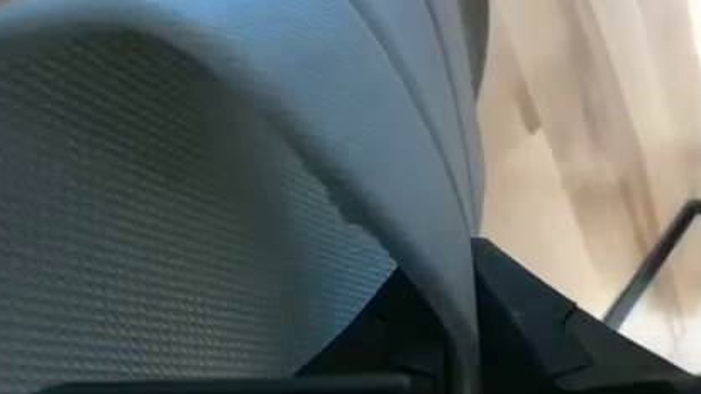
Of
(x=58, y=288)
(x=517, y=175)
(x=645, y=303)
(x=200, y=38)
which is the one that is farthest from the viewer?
(x=645, y=303)

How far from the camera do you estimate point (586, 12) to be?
0.769 feet

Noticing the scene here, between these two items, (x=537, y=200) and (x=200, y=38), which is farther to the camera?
(x=537, y=200)

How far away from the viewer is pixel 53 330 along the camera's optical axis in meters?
0.093

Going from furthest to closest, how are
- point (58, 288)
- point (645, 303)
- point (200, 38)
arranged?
point (645, 303) → point (58, 288) → point (200, 38)

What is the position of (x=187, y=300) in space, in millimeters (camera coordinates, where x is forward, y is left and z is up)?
(105, 29, -19)

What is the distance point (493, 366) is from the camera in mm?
82

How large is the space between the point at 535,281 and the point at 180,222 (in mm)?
62

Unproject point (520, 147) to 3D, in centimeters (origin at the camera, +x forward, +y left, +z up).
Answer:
(22.3, -7.1, 2.0)

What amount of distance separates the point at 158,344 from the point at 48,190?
0.108ft

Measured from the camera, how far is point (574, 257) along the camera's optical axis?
0.825 ft

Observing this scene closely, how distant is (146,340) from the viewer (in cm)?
10.2

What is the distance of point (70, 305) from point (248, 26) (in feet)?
0.183

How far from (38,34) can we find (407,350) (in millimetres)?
57

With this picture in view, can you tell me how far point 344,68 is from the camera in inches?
3.07

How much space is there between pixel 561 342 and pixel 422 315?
0.018 m

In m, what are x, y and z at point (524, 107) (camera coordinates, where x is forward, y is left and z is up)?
(0.221, -0.072, 0.037)

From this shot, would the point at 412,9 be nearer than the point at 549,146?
Yes

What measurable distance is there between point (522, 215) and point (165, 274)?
16.4 centimetres

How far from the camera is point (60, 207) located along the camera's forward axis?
3.54 inches

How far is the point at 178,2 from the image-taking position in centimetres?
6.7

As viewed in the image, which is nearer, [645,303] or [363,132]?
[363,132]

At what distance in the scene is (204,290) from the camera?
0.106 metres
